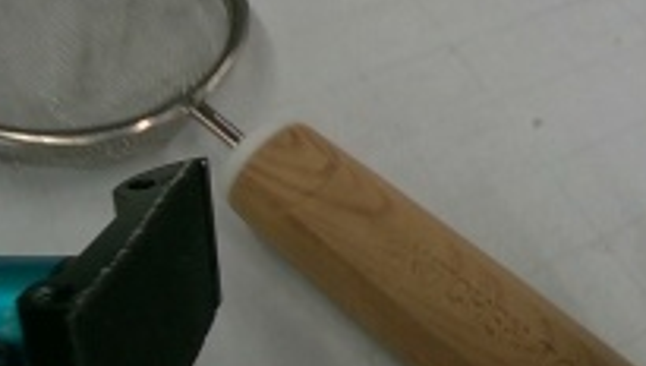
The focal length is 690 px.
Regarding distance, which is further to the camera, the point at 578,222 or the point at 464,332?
the point at 578,222

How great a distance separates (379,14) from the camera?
0.169m

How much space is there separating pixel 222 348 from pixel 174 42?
7.8 cm

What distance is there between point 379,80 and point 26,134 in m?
0.075

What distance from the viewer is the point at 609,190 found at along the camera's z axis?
0.138 m

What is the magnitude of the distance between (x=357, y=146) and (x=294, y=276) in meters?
0.033

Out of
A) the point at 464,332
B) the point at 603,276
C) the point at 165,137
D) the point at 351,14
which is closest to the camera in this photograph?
the point at 464,332

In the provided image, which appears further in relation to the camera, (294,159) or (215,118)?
(215,118)

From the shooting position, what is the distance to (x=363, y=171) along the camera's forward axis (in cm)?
12.2

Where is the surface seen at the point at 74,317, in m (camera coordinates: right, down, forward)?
(-0.022, 0.012, 0.063)

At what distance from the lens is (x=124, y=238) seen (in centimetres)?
7.5

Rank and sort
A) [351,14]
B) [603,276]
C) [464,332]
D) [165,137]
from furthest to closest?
[351,14] → [165,137] → [603,276] → [464,332]

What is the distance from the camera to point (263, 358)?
0.399 feet

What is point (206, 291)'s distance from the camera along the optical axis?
9.3 centimetres

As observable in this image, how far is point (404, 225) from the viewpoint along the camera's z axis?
0.371ft

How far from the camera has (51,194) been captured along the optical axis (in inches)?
5.61

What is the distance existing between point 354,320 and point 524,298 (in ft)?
0.106

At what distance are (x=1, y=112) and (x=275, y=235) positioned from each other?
0.074 m

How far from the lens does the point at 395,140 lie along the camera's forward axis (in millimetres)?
147

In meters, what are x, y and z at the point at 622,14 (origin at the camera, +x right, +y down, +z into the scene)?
(0.077, -0.043, 0.169)

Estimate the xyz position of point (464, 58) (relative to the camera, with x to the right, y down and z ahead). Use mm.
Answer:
(34, -30, 161)

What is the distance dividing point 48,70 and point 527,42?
112 millimetres

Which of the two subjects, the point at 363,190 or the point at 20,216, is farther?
the point at 20,216
